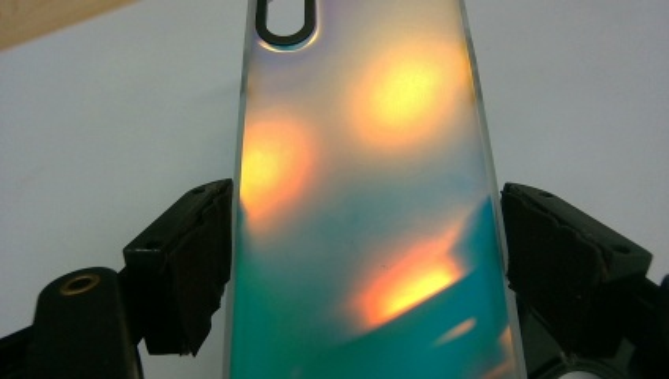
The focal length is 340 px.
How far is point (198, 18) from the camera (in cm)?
22.2
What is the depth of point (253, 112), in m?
0.091
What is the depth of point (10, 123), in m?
0.203
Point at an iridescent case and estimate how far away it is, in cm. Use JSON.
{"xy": [363, 206], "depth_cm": 8.4}
